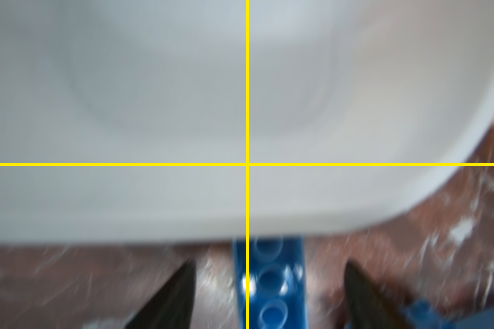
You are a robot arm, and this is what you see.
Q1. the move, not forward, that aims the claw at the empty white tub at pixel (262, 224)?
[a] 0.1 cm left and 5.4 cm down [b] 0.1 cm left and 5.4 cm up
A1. b

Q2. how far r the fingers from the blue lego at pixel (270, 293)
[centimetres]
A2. 1.0 cm

